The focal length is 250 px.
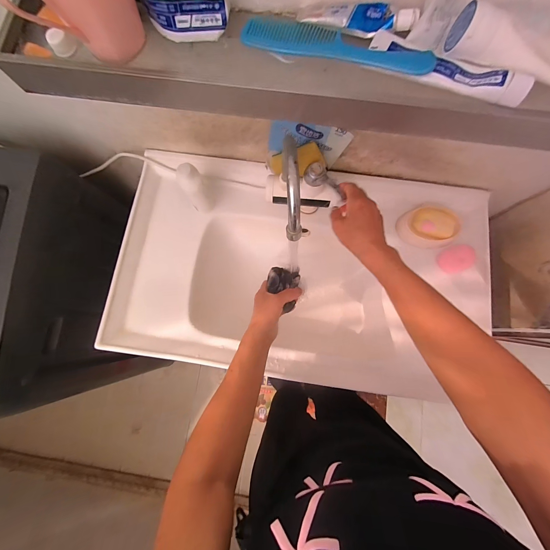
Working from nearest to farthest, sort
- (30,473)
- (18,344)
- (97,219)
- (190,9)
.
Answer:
(190,9) → (18,344) → (97,219) → (30,473)

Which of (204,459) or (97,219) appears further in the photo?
(97,219)

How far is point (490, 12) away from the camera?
231 millimetres

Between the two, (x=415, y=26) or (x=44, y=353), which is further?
(x=44, y=353)

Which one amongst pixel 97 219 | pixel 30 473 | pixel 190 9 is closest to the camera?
pixel 190 9

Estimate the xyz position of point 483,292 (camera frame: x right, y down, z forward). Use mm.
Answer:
(436, 37, 528)

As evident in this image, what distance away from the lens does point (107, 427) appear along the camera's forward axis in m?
1.272

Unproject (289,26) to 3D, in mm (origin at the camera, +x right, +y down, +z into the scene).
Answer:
(16, -278, 283)

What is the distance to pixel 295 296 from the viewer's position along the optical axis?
0.463m

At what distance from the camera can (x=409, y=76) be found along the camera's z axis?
0.849ft

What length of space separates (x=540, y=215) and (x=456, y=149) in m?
0.245

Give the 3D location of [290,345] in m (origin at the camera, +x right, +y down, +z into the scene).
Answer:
(0.038, 0.177, 0.638)

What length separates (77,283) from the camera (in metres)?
0.614

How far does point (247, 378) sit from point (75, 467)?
1.438 m

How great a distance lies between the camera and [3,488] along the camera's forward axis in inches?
42.35

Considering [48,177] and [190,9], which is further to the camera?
[48,177]

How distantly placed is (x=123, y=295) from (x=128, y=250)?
0.099 metres

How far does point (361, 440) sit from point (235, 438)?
298mm

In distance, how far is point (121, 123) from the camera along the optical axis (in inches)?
19.93

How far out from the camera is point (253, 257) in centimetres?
64.9

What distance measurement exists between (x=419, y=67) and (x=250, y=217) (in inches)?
16.69

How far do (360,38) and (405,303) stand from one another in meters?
0.315

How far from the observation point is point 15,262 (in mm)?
489
